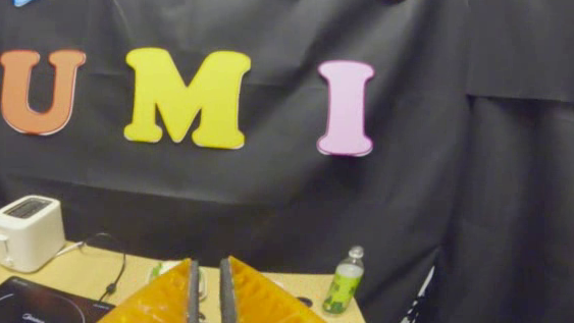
[request] What's the camera's distance to the point at 306,13?
[reply] 0.904 m.
[request] What's the camera's distance to the point at 385,221?
[reply] 1.035 m.
[request] What's the camera's distance to the point at 467,254?
[reply] 0.886 m.
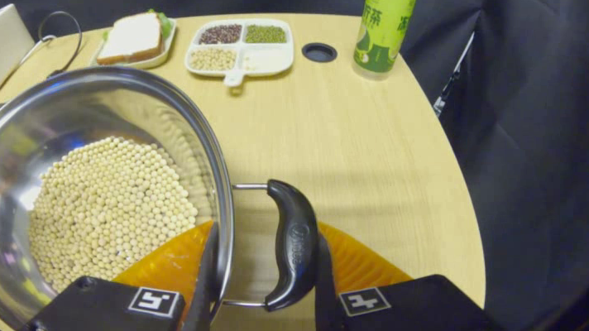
[request] What's the camera's distance to the point at 395,193?
[reply] 0.267 m.
[request] What's the camera's distance to the green bottle @ 385,15?
[reply] 0.261 m.
[request] What's the camera's distance to the table @ 372,141?
[reply] 0.301 m.
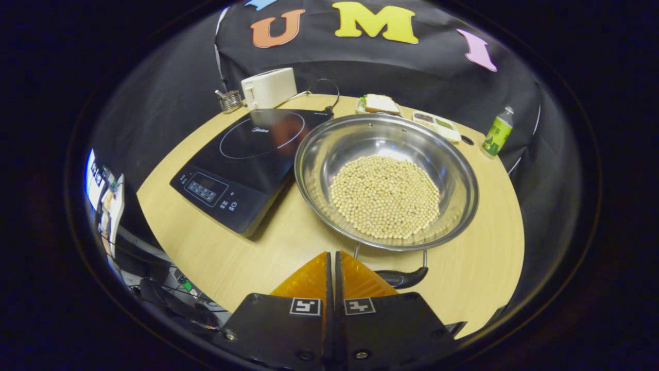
[request] What's the camera's distance to the cooktop @ 244,157?
[reply] 0.257 m.
[request] What's the camera's distance to the point at 398,151?
[reply] 0.305 m.
[request] What's the camera's distance to the point at 221,83?
[reply] 0.546 m.
